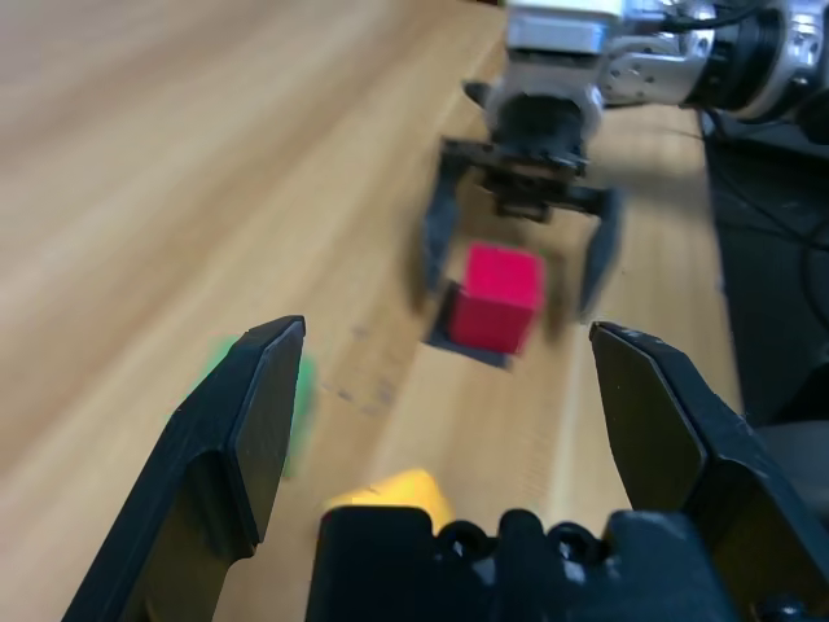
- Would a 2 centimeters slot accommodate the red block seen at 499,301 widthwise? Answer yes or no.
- No
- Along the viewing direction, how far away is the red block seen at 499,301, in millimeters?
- 254 millimeters.
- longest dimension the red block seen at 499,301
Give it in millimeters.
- around 55 millimeters
